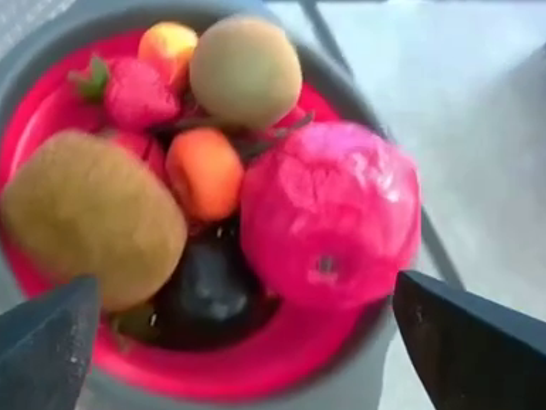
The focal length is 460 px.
Tell me the distance between the camera and pixel x=254, y=148. about 21.4 centimetres
Find how much deeper pixel x=397, y=122 is than pixel x=492, y=389 in this image. about 176.9 centimetres
Which is nearer in depth, pixel x=332, y=64 or pixel x=56, y=329? pixel x=56, y=329
Checking: how far is pixel x=63, y=178 from my camera right now? about 15.6 centimetres
How far from the camera would you say pixel x=417, y=51 is? about 208.3 centimetres
